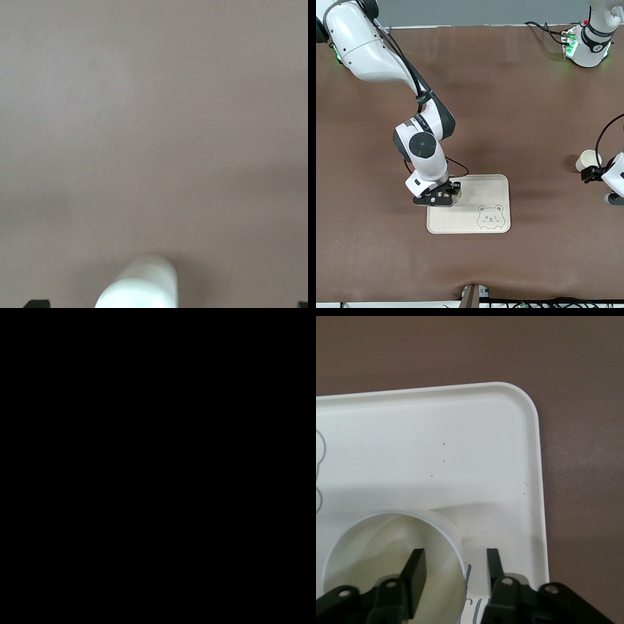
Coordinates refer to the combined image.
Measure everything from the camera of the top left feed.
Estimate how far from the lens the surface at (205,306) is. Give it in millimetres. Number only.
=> 448
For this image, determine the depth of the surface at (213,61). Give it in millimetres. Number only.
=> 404
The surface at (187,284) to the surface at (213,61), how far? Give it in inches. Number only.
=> 9.3
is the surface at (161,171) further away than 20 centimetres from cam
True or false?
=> true
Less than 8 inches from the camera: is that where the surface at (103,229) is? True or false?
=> false
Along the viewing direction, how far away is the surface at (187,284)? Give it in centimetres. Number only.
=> 44.6
